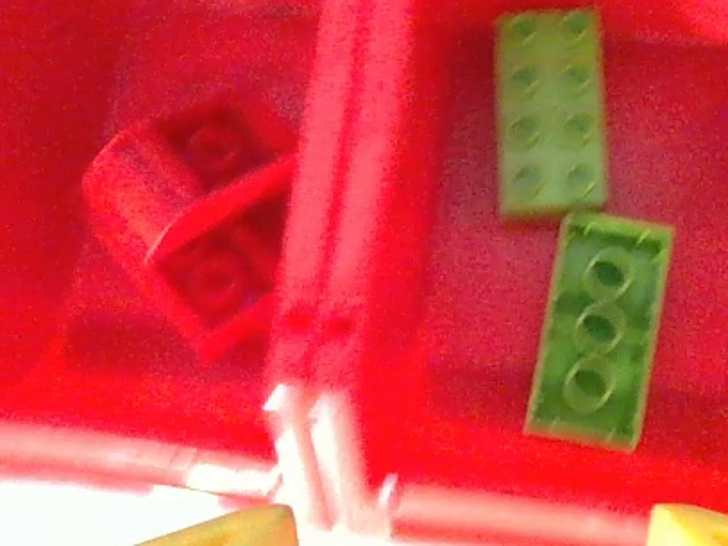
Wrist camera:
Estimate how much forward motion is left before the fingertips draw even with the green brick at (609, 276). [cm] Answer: about 11.9 cm
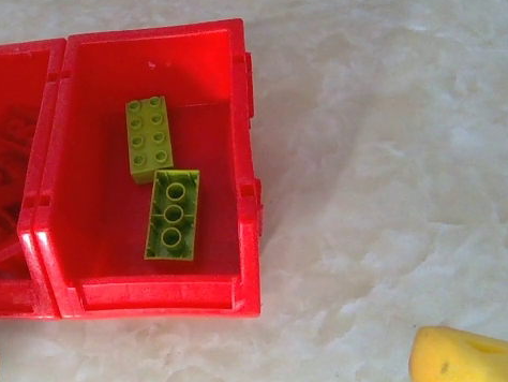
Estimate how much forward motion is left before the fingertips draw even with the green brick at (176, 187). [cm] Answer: about 19.1 cm
